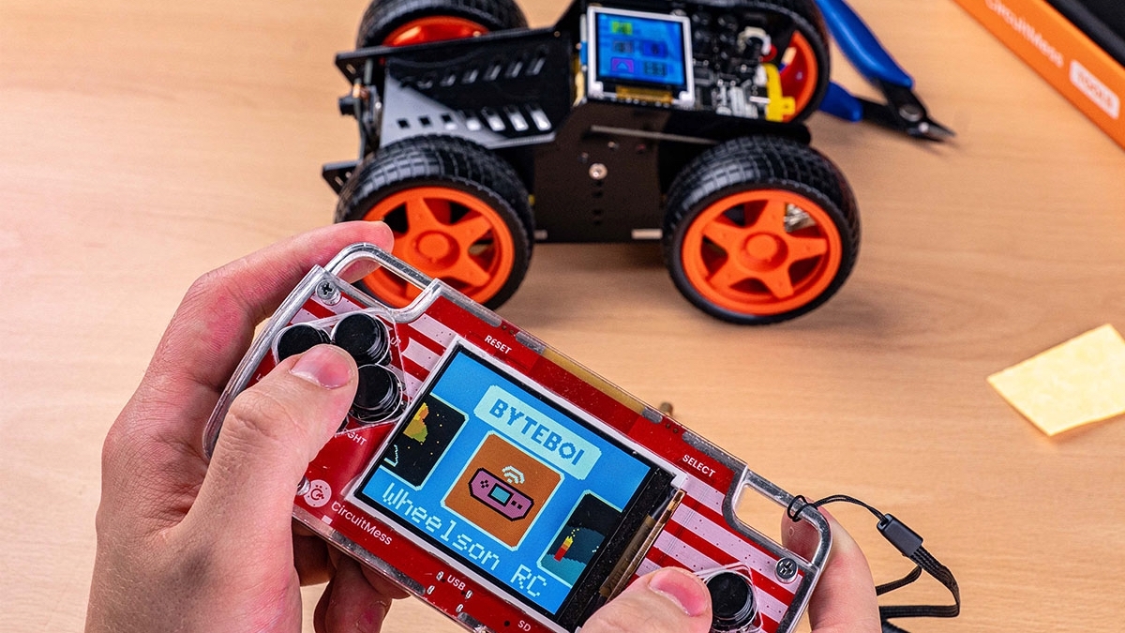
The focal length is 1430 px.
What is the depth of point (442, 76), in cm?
51.0
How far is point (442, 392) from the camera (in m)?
0.37
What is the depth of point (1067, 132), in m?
0.56
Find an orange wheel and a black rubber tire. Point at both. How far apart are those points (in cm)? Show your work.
Orange wheel: pixel (443, 218), depth ≈ 49.4 cm
Black rubber tire: pixel (450, 174), depth ≈ 46.3 cm
Gap across the image ≈ 1.3 cm
Depth gap = 49.4 - 46.3 = 3.1 cm
Straight-line distance = sqrt(gap across the image^2 + depth gap^2) = sqrt(1.3^2 + 3.1^2) = 3.4 cm
